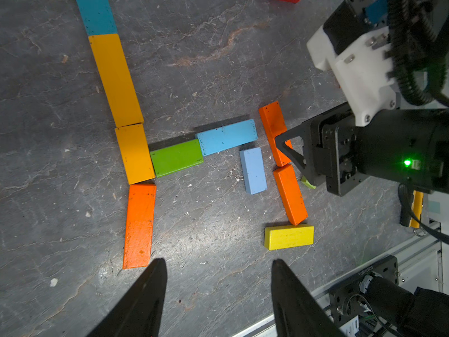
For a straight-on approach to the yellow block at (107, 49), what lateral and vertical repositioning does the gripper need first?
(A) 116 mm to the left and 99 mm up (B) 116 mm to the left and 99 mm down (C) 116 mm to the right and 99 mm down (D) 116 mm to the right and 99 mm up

A

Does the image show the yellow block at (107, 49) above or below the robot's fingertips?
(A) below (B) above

B

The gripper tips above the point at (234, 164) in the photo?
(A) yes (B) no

B

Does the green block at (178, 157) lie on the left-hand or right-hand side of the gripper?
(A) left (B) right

A

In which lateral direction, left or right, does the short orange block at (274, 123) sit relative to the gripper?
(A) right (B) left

A

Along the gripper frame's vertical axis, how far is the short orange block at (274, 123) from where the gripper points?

11 mm up

